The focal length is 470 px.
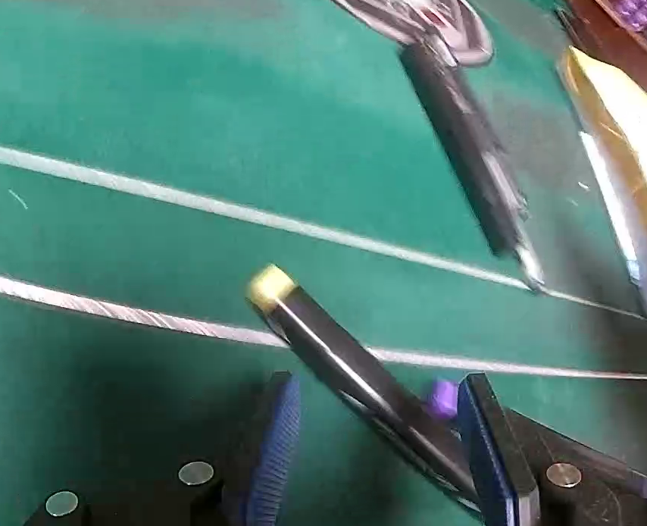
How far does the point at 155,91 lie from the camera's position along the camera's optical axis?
0.566 feet

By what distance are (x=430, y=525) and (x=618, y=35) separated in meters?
1.68

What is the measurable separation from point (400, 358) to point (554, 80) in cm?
37.4

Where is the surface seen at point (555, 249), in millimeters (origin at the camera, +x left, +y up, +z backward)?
(-135, 8, -248)

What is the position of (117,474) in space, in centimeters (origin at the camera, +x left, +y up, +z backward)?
(5.7, -5.6, -10.7)

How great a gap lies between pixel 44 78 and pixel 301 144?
11.4 cm

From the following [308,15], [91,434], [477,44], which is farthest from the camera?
[477,44]

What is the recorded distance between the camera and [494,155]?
0.803 feet

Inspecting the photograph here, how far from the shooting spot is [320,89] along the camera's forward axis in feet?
0.71

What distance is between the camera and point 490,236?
0.22 metres

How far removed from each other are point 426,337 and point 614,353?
14.3 centimetres

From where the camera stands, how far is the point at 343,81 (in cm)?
22.9

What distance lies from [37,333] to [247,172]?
96mm

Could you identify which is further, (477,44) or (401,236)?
(477,44)

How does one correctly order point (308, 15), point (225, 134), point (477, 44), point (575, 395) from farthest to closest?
point (477, 44), point (308, 15), point (575, 395), point (225, 134)

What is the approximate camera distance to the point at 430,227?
0.674 ft

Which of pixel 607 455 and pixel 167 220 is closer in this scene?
pixel 167 220

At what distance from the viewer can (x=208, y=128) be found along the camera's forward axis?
0.18 metres

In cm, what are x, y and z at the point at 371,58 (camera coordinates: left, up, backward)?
(-2.6, 12.0, -25.3)

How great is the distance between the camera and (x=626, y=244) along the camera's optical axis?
29.1 cm

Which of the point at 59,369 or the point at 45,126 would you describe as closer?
the point at 59,369

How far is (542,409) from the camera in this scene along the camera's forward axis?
0.18 m

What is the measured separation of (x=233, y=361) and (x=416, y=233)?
100mm
